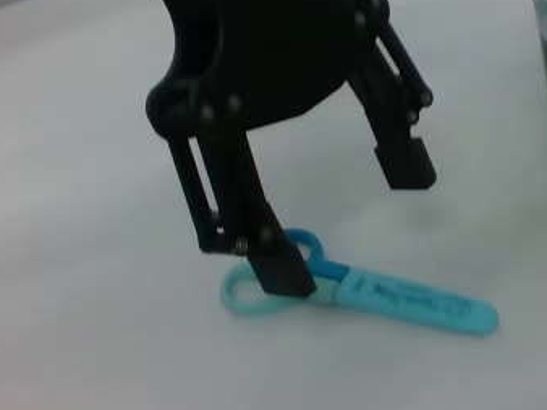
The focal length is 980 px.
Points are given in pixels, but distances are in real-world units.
Pixel x=120, y=261 and pixel x=300, y=42 sit about 191 mm from each other.
Of pixel x=120, y=261 and pixel x=262, y=396, the one sitting further away is pixel x=120, y=261.
The camera is separated from pixel x=483, y=386 by 349 mm.
The z-distance from the camera to pixel x=300, y=42 is 312 mm.
In the depth comparison of pixel x=345, y=143 and pixel x=449, y=221, the closer one is pixel x=449, y=221.
